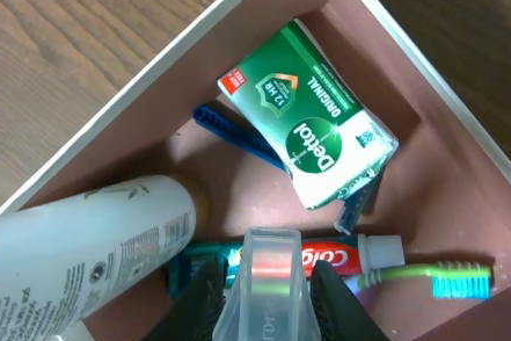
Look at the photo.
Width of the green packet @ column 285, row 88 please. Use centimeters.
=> My estimate is 4.6 cm.
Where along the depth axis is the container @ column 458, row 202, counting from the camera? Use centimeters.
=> I'd say 20.8 cm.
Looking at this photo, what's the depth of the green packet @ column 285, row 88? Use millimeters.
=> The camera is 187 mm from the green packet @ column 285, row 88.
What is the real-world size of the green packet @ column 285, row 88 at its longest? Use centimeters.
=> 8.7 cm end to end.
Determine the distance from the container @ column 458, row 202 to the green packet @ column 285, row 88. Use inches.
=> About 4.6 in apart.
